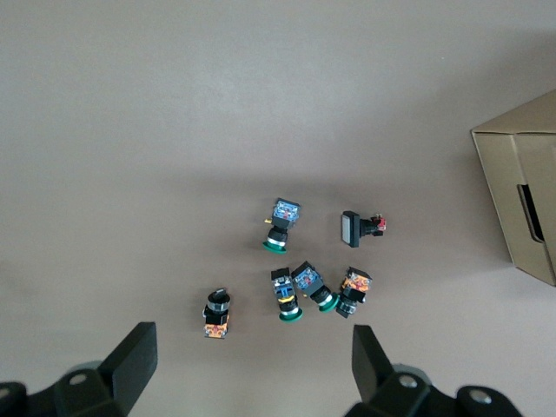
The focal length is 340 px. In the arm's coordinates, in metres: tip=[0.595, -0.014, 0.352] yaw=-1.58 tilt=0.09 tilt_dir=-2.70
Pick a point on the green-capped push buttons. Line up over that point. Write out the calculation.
Green-capped push buttons: pixel (309, 280)
Spot straight below the gripper: (261, 204)
Error right in the picture ~ 0.070 m
Error up in the picture ~ -0.114 m
Picture right, in the arm's axes = (cos(yaw), sin(yaw)) = (cos(-1.58), sin(-1.58)) = (-0.009, -1.000)
Picture up, in the arm's axes = (-sin(yaw), cos(yaw)) = (1.000, -0.009)
Move = error right * picture right + error up * picture up = 0.070 * (-0.009, -1.000) + (-0.114) * (1.000, -0.009) = (-0.115, -0.069) m
Target = tip + move = (0.595, -0.014) + (-0.115, -0.069) = (0.480, -0.083) m
Distance to move = sqrt((-0.115)**2 + (-0.069)**2) = 0.134 m
Lined up already (within 0.02 m)? 0.134 >= 0.02, so no
